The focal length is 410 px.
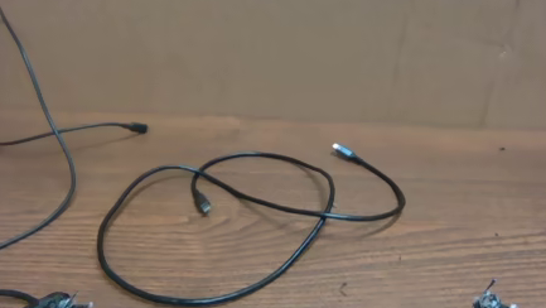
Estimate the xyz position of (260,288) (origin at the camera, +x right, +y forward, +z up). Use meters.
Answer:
(-0.010, 0.321, -0.107)

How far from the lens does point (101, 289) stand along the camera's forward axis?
31.6 centimetres

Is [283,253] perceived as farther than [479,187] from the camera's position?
No

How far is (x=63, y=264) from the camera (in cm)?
33.8

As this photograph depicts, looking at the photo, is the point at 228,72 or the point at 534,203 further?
the point at 228,72

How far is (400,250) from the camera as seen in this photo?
1.200ft

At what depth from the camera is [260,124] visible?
0.60 m

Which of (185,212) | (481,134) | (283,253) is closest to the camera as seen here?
(283,253)

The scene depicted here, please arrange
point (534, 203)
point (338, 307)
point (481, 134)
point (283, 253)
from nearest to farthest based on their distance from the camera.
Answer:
point (338, 307) → point (283, 253) → point (534, 203) → point (481, 134)

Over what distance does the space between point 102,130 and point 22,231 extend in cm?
21.7

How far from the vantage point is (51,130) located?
56.2 cm

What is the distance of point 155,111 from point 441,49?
1.398ft

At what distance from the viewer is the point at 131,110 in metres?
0.63

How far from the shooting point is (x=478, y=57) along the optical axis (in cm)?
58.0

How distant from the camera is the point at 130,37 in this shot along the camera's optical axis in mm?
581

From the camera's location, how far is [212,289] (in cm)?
31.8

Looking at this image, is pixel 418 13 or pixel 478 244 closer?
pixel 478 244

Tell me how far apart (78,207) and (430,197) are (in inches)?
14.49

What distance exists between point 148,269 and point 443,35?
48.6 cm

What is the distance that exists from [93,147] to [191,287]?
0.28 metres

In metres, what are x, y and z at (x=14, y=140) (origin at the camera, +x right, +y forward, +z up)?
(-0.332, 0.531, 0.017)

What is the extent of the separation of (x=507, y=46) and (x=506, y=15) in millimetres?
42

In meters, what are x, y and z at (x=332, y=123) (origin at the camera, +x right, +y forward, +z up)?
(0.088, 0.613, 0.045)
